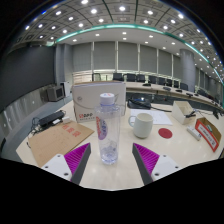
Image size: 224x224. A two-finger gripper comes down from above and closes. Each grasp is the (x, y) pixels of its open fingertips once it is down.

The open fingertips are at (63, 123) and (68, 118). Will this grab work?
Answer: Yes

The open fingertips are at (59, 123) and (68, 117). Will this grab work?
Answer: No

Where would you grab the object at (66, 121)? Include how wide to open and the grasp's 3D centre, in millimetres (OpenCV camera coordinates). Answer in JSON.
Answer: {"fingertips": [[61, 122], [70, 119]], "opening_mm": 64, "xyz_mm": [-292, 59, 497]}

